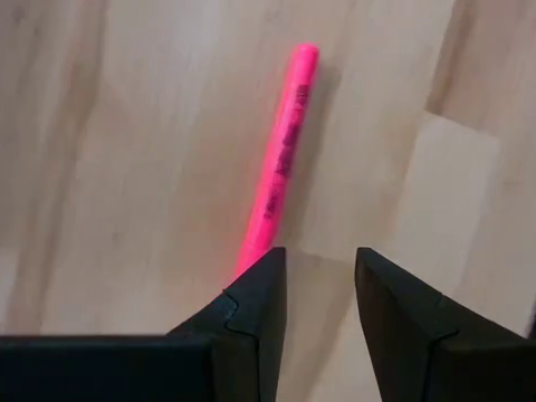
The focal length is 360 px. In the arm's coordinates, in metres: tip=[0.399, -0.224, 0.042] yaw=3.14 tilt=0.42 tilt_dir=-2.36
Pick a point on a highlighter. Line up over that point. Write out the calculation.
Highlighter: at (278, 160)
Spot straight below the gripper: (288, 247)
Error right in the image ≈ -0.006 m
Error up in the image ≈ 0.034 m
Image right, in the arm's axes = (cos(yaw), sin(yaw)) = (cos(3.14), sin(3.14)) = (-1.000, 0.002)
Image up, in the arm's axes = (-sin(yaw), cos(yaw)) = (-0.002, -1.000)
Move = error right · image right + error up · image up = -0.006 · (-1.000, 0.002) + 0.034 · (-0.002, -1.000) = (0.006, -0.034) m
New position = tip + move = (0.399, -0.224) + (0.006, -0.034) = (0.405, -0.258) m
Length of the move = √(0.006² + (-0.034)²) = 0.035 m
Already lined up (within 0.02 m)? 0.035 ≥ 0.02, so no
